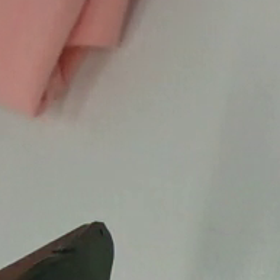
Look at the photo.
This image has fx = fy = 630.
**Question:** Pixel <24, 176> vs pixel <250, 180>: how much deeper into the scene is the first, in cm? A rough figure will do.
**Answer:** It's 6cm farther away.

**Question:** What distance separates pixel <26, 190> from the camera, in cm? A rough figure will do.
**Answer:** About 30cm from the camera.

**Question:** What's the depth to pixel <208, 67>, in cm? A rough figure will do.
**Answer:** Its depth is about 27cm.

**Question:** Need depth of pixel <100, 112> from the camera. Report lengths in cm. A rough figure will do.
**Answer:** Roughly 29cm from the viewpoint.

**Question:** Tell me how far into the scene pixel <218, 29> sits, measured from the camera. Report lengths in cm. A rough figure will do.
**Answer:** Depth: 28cm.

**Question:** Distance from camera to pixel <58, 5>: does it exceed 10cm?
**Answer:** yes

